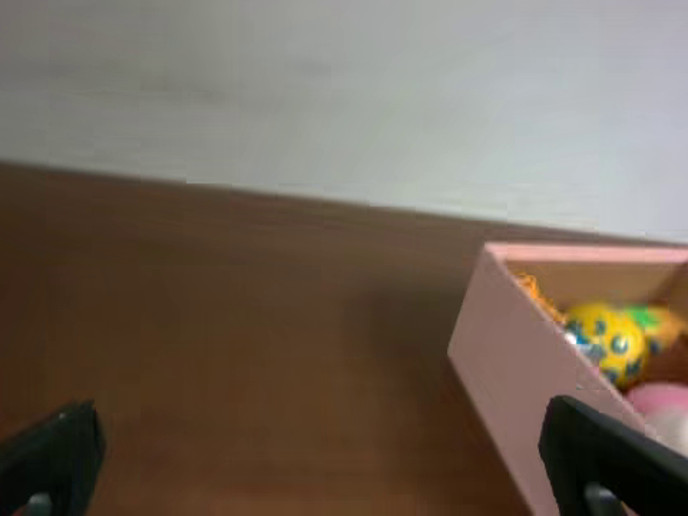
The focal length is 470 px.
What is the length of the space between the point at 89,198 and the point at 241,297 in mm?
268

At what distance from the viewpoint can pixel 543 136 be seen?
1.949 feet

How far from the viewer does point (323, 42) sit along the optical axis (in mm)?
538

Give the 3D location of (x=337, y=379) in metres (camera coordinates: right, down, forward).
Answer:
(-0.005, 0.090, 0.344)

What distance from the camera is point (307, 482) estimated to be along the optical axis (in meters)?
0.269

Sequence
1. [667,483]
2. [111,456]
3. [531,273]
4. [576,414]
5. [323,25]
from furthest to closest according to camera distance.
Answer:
[323,25], [531,273], [111,456], [576,414], [667,483]

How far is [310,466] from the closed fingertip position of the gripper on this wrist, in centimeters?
20.5

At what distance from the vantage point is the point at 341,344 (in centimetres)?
37.9

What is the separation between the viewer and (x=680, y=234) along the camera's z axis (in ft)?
2.169

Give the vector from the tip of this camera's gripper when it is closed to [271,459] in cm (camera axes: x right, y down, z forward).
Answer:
(-3.9, 8.8, 18.3)

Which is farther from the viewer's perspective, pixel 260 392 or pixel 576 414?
pixel 260 392

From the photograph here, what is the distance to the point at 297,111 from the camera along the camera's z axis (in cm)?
57.6

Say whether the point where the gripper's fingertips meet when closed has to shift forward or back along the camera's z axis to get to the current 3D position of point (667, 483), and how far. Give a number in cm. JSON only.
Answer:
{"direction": "back", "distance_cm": 3.1}

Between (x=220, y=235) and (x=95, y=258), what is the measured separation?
128 mm

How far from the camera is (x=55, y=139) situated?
1.941 feet

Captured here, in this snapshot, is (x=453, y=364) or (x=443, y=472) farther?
(x=453, y=364)

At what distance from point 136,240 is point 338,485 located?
1.086 feet

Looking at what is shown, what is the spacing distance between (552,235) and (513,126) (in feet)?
0.514

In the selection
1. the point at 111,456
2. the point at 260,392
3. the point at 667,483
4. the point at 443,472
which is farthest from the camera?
the point at 260,392

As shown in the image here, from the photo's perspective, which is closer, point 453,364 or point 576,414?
point 576,414

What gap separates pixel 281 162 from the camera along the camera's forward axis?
1.999ft

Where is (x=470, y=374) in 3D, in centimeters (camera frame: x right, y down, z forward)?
(9.4, 8.7, 34.9)

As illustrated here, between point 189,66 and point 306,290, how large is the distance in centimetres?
31.9

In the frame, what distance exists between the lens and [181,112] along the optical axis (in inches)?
22.68

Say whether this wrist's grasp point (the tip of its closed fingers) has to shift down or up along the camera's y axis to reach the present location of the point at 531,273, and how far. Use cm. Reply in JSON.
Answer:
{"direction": "up", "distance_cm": 2.3}

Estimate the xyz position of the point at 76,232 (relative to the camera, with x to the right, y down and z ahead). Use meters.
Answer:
(-0.277, -0.026, 0.469)

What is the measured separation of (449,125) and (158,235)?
372 mm
